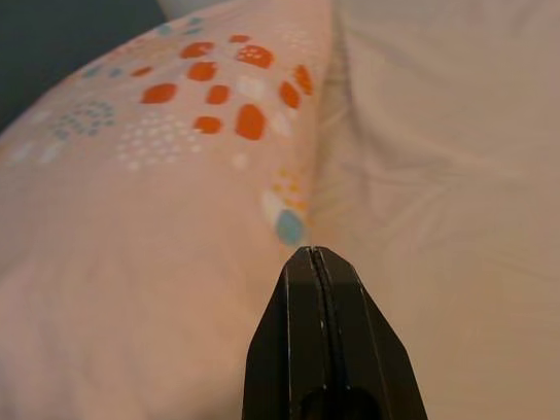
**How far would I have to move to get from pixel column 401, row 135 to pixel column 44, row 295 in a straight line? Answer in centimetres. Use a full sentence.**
The segment joining pixel column 401, row 135 and pixel column 44, row 295 has a length of 32.9 cm.

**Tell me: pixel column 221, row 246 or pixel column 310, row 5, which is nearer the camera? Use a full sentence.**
Comparing pixel column 221, row 246 with pixel column 310, row 5, the nearer to the camera is pixel column 221, row 246.

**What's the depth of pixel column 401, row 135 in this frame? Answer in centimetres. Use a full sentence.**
The photo places pixel column 401, row 135 at a depth of 41.0 cm.

